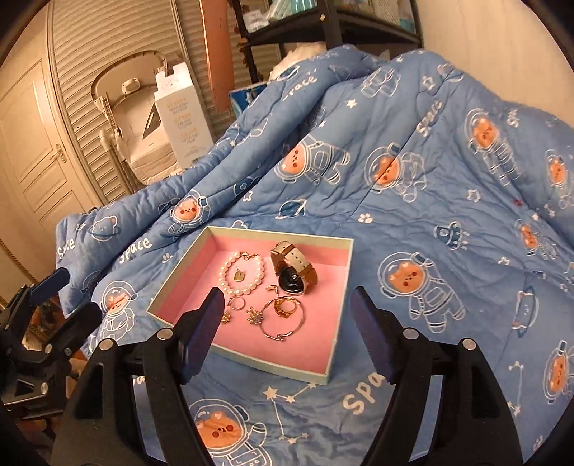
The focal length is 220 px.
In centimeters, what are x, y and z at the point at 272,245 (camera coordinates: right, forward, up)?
(-1.7, 28.2, -1.7)

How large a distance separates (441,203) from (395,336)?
0.308 metres

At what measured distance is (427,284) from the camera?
218 millimetres

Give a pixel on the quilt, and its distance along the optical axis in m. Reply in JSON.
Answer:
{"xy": [448, 179], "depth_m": 0.282}

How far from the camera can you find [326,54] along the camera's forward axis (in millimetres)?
377

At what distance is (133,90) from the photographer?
824mm

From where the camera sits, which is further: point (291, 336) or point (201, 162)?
point (201, 162)

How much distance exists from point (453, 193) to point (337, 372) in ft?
1.025

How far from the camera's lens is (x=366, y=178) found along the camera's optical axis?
320 millimetres

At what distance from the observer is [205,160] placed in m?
0.393

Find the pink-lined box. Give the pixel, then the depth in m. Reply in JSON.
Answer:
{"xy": [311, 349], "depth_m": 0.198}

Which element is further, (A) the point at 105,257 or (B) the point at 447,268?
(A) the point at 105,257

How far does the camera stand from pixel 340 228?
31.8cm

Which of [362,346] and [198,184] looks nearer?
[362,346]

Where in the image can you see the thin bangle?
(284, 321)

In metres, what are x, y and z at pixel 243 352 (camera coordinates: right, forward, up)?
(-0.045, 0.205, -0.127)

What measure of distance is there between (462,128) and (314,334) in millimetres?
371

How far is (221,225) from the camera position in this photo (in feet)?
1.197

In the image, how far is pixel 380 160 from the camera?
30.1 centimetres

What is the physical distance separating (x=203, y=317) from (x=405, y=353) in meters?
0.081
